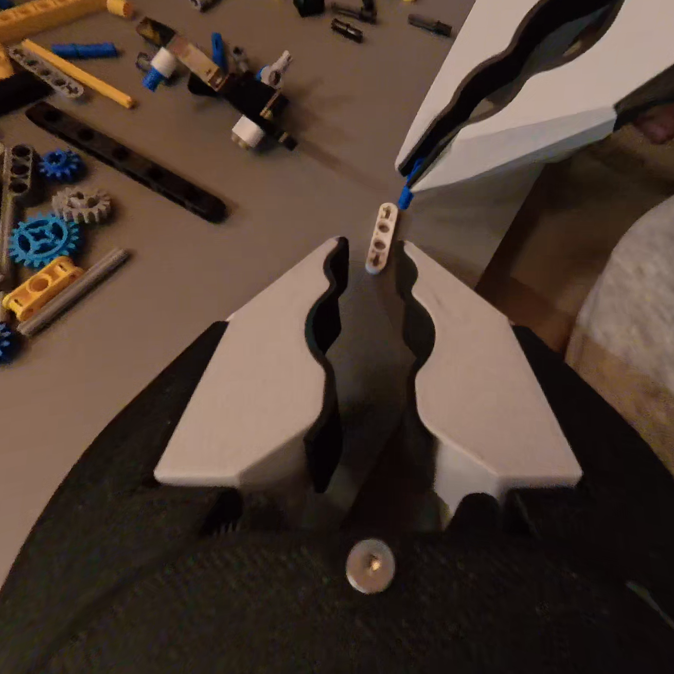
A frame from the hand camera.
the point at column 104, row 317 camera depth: 15 centimetres
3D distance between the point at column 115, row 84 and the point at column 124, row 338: 12 centimetres
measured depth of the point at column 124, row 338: 15 centimetres
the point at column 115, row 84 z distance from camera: 18 centimetres
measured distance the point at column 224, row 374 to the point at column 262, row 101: 13 centimetres
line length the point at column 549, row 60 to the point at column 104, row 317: 18 centimetres
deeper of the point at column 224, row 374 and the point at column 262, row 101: the point at column 262, row 101
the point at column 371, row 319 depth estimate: 15 centimetres
